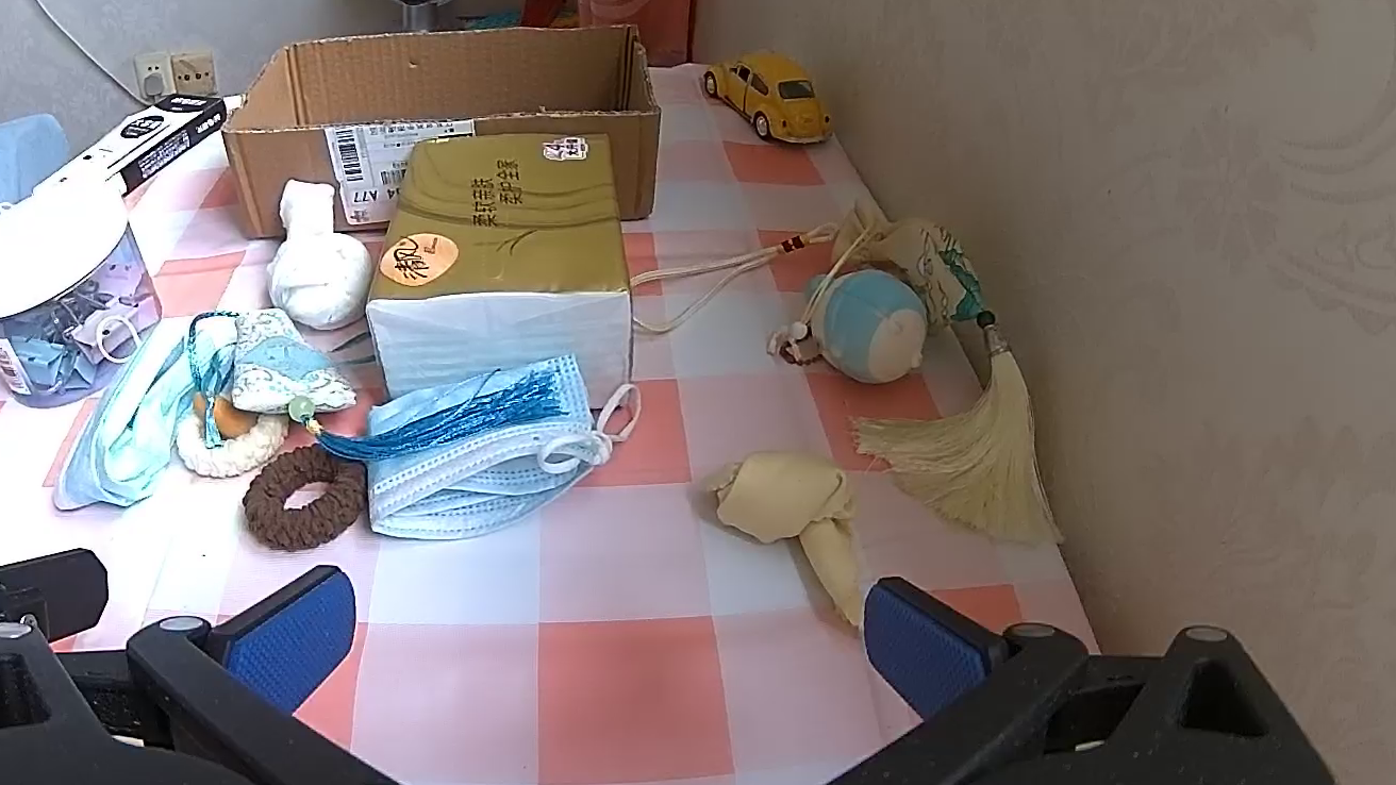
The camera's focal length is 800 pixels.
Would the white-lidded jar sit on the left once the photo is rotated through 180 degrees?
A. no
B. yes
A.
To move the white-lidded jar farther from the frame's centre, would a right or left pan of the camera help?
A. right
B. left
A.
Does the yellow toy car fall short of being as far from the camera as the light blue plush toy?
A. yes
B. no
B.
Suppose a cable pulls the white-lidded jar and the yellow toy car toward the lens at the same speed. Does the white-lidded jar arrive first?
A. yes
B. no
A.
